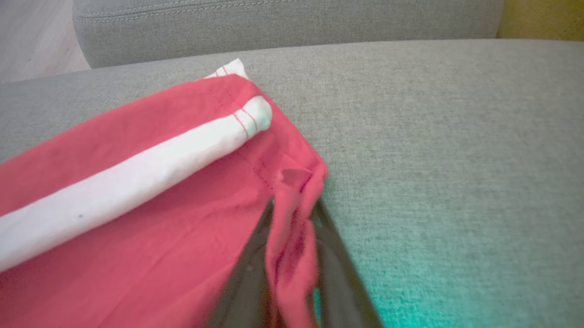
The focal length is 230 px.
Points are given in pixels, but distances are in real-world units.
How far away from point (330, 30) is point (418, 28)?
93mm

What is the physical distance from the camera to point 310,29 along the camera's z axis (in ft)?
0.794

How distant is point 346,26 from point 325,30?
23mm

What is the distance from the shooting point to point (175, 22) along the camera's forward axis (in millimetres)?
248

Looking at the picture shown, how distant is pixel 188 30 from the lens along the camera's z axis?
0.829ft

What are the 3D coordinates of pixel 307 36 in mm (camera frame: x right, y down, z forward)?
(16, -162, 246)

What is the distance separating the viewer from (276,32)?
9.68 inches

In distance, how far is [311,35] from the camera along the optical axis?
0.805 ft

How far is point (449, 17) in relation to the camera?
228 millimetres

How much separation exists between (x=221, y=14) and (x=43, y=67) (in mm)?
967

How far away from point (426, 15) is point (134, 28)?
325 millimetres

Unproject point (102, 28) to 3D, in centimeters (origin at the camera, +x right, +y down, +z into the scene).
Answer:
(-22.7, -18.5, 25.6)

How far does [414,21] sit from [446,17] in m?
0.034

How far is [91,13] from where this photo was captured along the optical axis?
25.0 cm

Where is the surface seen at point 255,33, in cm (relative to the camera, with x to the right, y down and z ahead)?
(-4.2, -16.6, 24.8)

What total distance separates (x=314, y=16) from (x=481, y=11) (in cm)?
18.0

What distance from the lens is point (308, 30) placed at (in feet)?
0.797

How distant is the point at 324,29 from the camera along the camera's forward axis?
241 millimetres
